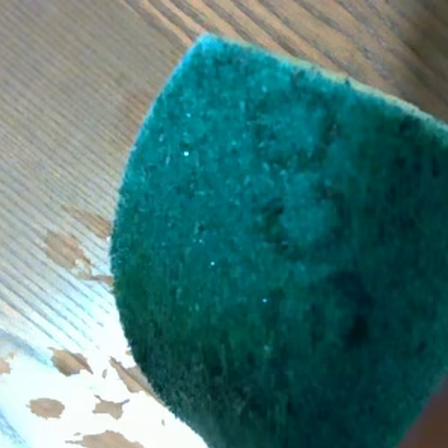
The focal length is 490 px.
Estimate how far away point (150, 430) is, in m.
0.292
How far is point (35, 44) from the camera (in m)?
0.255
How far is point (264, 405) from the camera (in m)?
0.066
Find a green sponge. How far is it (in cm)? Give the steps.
Pixel: (337, 242)
Edge pixels: (162, 396), (438, 122)
Size in the image = sqrt((438 - 162)^2 + (396 - 122)^2) = 389 px
True size: about 5.5 cm
Distance from the camera = focal length * true size / size in the image = 490 * 5.5 / 389 = 6.9 cm
